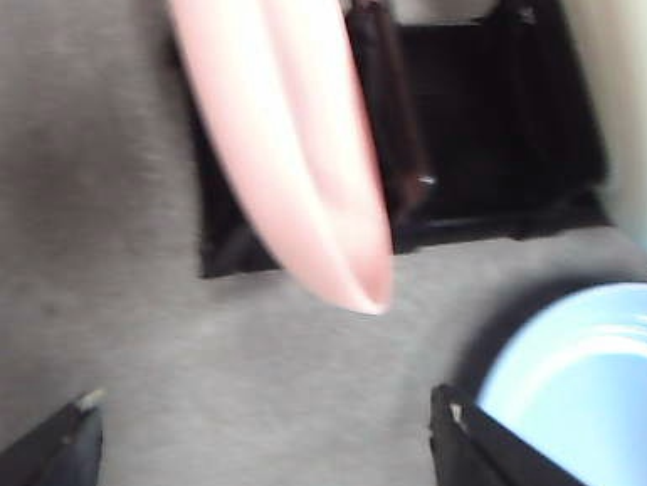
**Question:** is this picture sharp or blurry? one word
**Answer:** blurry

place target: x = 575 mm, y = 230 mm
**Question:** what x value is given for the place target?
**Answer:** 575 mm

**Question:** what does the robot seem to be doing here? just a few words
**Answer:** probably putting dishes in a rack

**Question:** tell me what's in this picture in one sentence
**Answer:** a pink dish seen nearly edge-on in front of a black rack on a grey surface, with a light blue dish at the lower right and dark gripper fingers at the bottom.

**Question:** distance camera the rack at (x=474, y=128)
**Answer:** 15.6 inches

